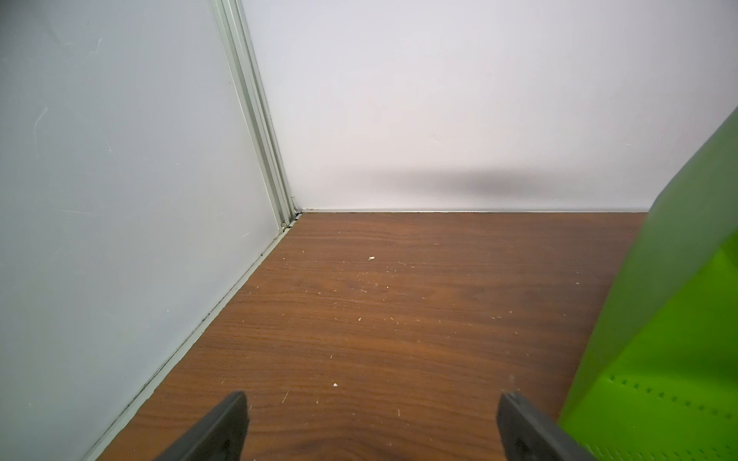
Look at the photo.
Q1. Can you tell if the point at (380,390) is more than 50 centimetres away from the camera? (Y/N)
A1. N

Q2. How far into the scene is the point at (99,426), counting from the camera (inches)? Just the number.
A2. 9.6

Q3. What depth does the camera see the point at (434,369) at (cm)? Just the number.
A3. 22.2

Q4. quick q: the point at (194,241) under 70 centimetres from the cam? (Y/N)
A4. Y

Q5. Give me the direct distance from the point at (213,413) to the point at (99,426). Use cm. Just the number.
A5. 29.1

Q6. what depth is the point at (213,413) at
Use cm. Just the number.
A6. 7.8

